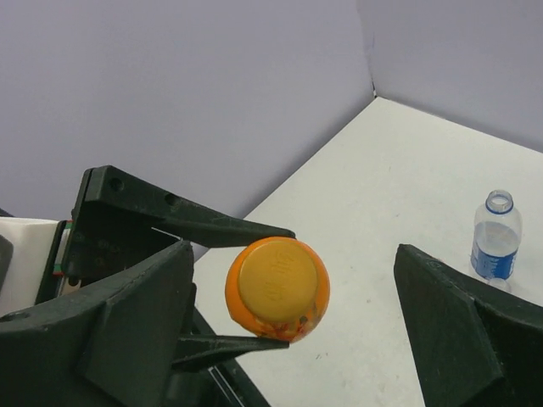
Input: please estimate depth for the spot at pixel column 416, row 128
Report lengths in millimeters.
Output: 860 millimeters.
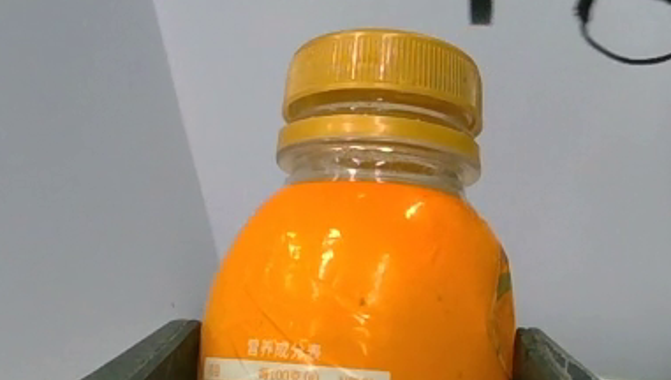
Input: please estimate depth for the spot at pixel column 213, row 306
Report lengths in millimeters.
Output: 134 millimeters.
